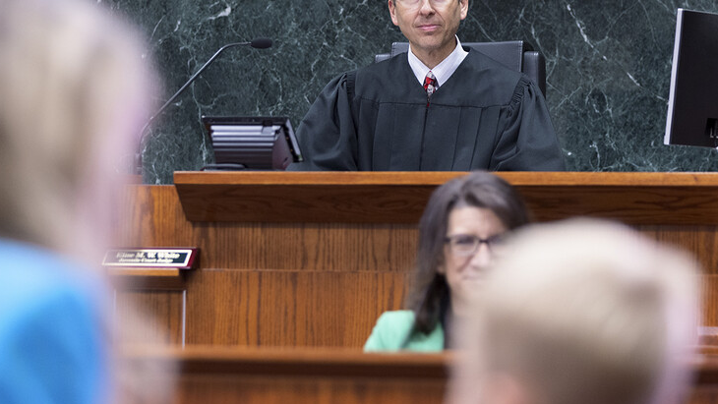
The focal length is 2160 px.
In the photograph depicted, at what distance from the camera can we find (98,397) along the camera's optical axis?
1.43m

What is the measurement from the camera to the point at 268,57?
11.8 m

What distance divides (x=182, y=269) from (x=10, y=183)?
4.80 m

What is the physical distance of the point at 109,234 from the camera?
163 centimetres

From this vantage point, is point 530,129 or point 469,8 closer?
point 530,129

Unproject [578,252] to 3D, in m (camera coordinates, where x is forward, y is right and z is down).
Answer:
(1.43, 0.15, 0.03)

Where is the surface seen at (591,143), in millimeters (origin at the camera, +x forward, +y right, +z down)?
(11455, 1238, -314)

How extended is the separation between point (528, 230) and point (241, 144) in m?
2.12

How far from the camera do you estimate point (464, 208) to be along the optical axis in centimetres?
452

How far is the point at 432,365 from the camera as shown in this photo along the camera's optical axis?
10.9ft

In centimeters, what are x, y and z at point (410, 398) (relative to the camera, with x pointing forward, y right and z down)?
(339, 8, 31)

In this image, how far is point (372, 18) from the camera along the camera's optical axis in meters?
11.7

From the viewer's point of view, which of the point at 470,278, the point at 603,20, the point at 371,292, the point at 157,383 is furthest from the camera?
the point at 603,20

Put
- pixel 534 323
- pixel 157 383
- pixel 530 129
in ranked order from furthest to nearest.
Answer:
pixel 530 129, pixel 157 383, pixel 534 323

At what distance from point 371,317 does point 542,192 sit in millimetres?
657

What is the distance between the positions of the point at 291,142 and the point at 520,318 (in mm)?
5269

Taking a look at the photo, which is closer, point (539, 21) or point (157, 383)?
point (157, 383)

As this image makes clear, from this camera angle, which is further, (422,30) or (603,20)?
(603,20)

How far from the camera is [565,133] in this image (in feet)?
37.6

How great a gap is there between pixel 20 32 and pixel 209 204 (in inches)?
188

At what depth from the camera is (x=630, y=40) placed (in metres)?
11.4

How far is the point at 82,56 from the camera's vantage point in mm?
1441

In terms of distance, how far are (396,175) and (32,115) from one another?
14.6 feet
